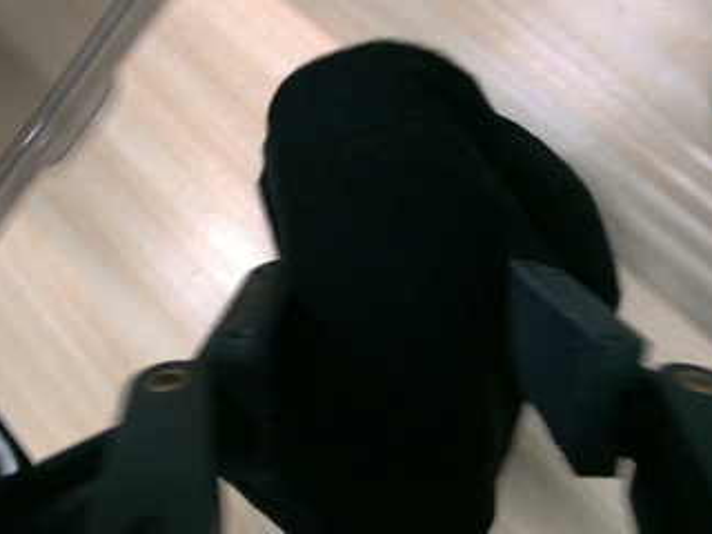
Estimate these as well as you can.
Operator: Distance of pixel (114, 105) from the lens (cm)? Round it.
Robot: 18cm
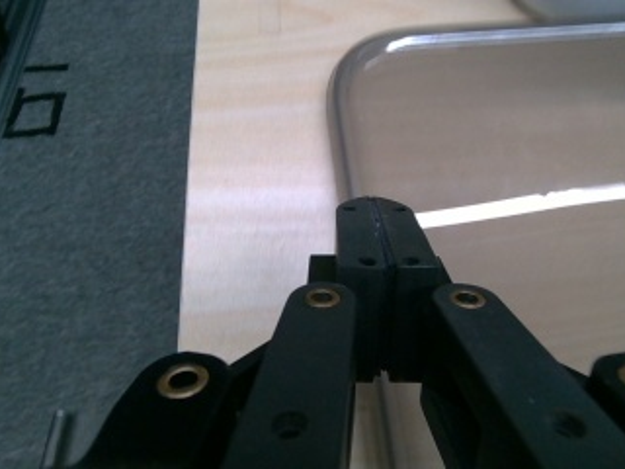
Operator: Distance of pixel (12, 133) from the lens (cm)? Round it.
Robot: 104cm
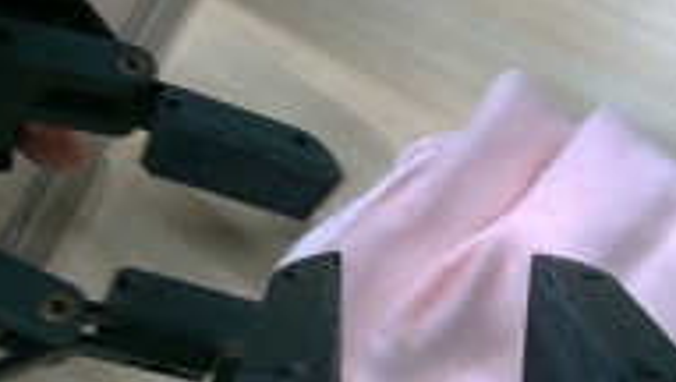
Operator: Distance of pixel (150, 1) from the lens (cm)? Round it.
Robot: 24cm
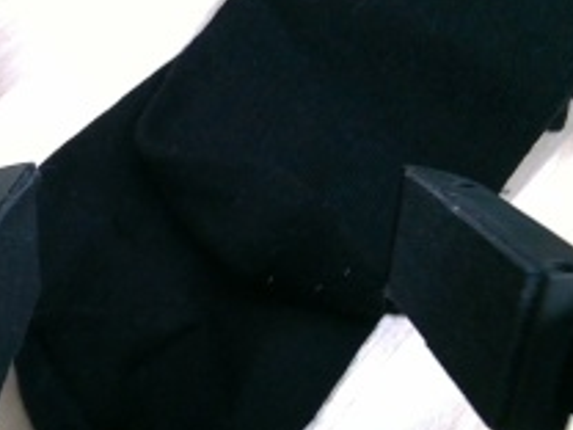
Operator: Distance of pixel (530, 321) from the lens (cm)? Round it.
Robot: 8cm
